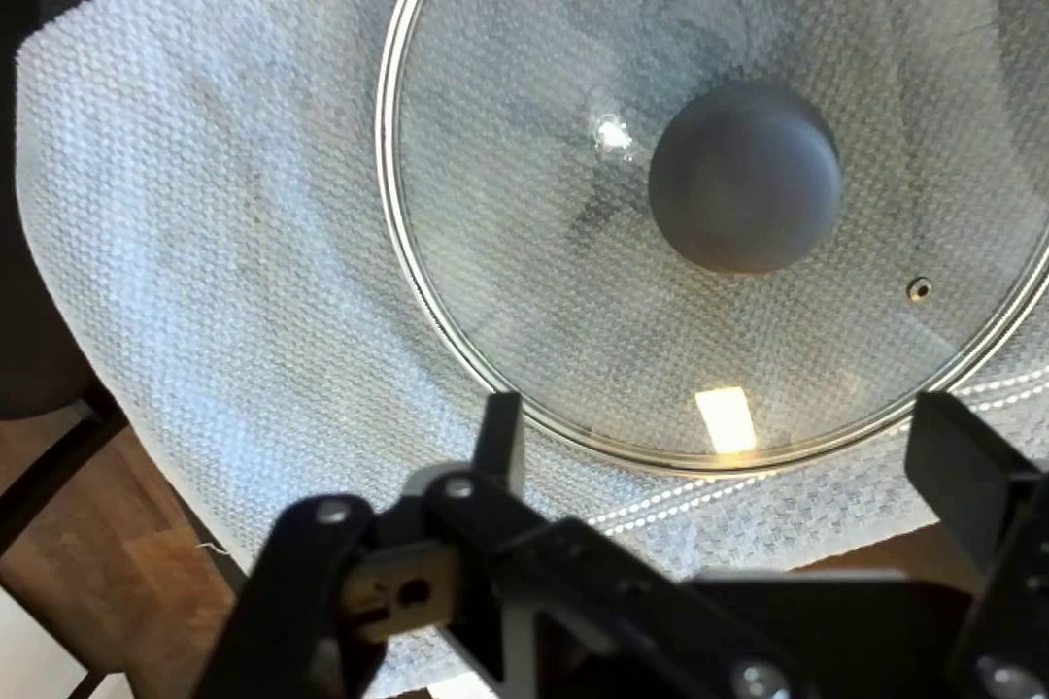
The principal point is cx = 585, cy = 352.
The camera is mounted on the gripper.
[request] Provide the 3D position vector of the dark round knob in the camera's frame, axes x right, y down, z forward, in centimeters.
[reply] [4.6, -4.8, 21.0]
